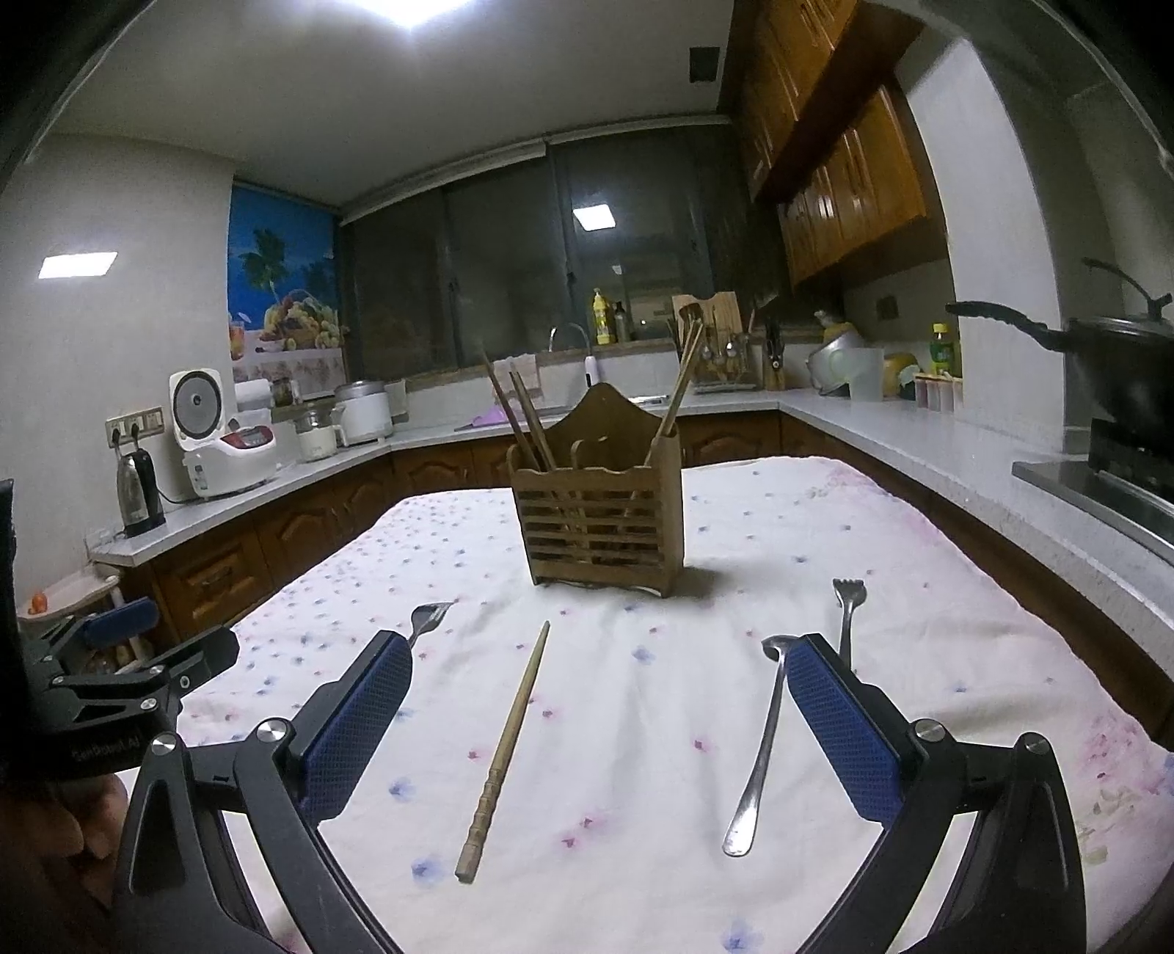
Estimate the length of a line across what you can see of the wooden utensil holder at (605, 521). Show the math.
Physical span ~ 18.7 cm
Edge pixels: (591, 388), (598, 584)
Span in the image = sqrt((598 - 591)**2 + (584 - 388)**2) = 196 px
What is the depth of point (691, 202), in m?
1.80
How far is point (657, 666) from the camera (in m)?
0.29
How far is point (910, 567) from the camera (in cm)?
34.4
